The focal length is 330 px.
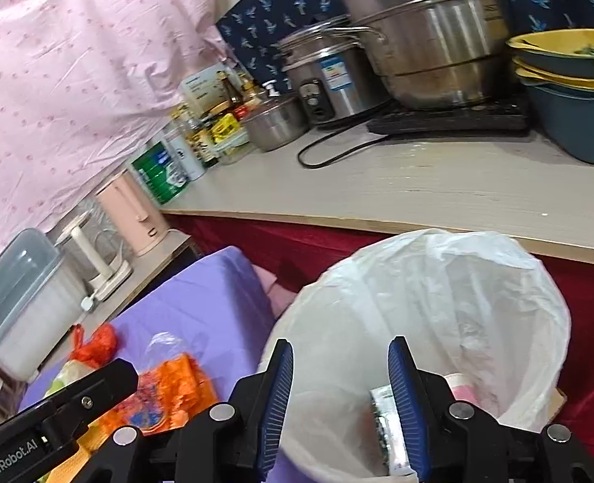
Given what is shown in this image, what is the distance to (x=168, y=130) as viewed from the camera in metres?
1.160

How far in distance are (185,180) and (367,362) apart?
2.991 feet

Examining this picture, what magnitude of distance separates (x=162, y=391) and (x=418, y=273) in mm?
286

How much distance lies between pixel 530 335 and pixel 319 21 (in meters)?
0.785

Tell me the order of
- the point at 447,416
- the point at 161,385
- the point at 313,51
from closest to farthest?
1. the point at 447,416
2. the point at 161,385
3. the point at 313,51

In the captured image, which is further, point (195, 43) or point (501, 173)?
point (195, 43)

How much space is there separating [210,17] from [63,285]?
110.2cm

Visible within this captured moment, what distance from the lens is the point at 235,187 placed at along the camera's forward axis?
2.493 ft

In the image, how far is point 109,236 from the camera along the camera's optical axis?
3.277 feet

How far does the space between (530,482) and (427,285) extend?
0.295m

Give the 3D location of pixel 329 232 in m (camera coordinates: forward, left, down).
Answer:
(0.531, -0.053, -0.015)

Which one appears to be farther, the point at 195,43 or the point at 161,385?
the point at 195,43

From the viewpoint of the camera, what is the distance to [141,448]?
0.063m

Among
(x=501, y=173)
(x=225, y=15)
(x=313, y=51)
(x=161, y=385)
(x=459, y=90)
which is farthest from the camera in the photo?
(x=225, y=15)

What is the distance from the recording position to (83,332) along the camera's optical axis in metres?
0.473

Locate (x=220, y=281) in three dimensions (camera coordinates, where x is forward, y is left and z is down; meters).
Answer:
(0.510, 0.121, 0.062)

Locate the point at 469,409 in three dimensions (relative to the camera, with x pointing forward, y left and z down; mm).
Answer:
(67, -42, 42)

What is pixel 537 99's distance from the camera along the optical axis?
0.296 meters

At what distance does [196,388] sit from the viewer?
28.7 centimetres

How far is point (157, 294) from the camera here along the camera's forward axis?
58.3 centimetres

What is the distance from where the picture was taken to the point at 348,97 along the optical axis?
27.16 inches

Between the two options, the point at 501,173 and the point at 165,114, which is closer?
the point at 501,173

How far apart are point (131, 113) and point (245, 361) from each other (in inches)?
40.82
